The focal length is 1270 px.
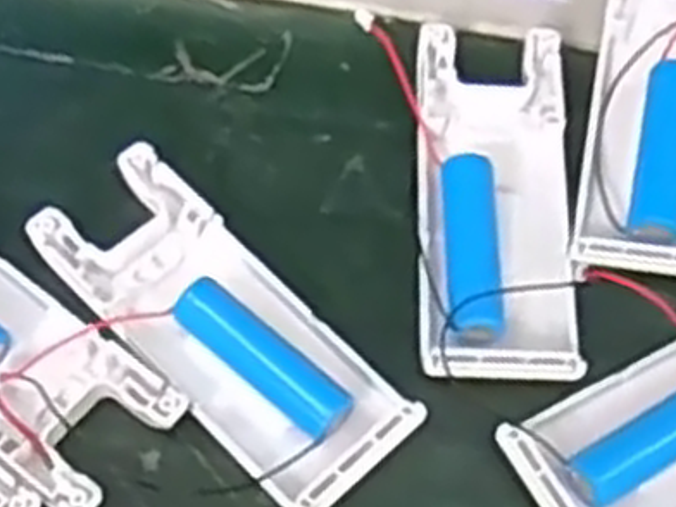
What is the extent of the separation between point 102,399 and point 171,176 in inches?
2.43

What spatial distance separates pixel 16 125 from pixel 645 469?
18.9 centimetres

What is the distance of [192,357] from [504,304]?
0.080 metres

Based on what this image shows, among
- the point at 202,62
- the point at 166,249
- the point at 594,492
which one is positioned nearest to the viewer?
the point at 594,492

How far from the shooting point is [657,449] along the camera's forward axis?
301 mm

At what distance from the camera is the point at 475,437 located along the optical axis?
309 millimetres

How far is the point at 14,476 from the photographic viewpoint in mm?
291

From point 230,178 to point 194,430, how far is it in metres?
0.071

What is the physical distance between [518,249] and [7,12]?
16.0 centimetres

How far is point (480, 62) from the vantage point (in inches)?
14.03

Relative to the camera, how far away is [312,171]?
345 millimetres

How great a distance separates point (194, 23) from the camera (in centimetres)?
36.6

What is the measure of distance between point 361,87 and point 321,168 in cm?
2.9

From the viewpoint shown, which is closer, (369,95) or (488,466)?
(488,466)

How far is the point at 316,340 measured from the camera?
315mm

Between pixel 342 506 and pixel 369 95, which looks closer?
pixel 342 506

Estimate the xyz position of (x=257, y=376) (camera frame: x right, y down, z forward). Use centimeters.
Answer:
(-1.9, 3.0, 30.5)

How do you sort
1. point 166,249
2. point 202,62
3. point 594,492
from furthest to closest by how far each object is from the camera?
1. point 202,62
2. point 166,249
3. point 594,492

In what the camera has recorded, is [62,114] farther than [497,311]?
Yes

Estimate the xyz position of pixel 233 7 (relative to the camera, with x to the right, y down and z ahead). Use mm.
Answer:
(-30, -71, 369)

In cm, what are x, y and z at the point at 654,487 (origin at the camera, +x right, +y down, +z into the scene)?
(7.5, 5.6, 30.3)

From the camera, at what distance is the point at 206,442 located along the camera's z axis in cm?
30.5

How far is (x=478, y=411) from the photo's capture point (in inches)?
12.21
